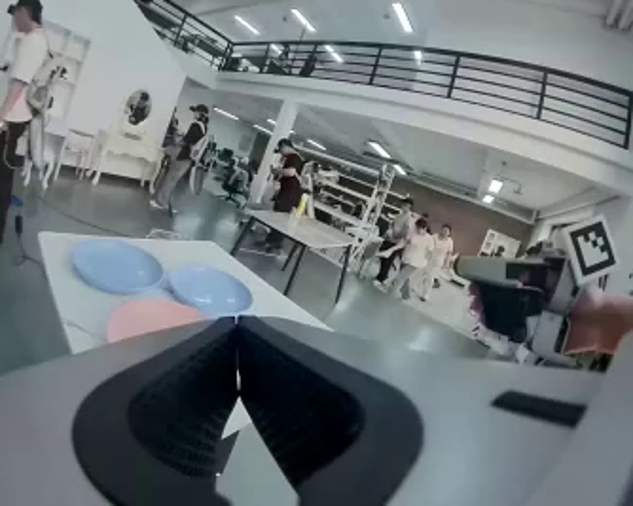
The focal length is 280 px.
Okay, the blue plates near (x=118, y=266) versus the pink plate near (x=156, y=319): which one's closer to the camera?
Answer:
The pink plate
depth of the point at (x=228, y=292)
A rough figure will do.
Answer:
0.9 m
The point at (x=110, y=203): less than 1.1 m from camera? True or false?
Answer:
False
